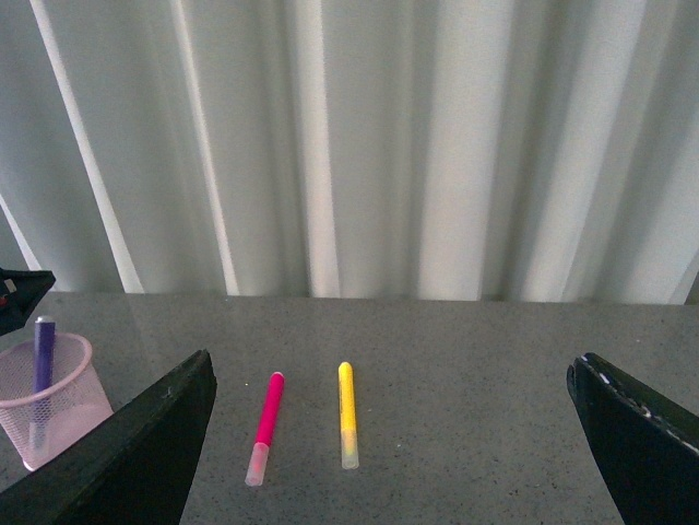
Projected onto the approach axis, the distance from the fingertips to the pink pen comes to 21.4 centimetres.
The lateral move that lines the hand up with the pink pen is 9.2 centimetres to the left.
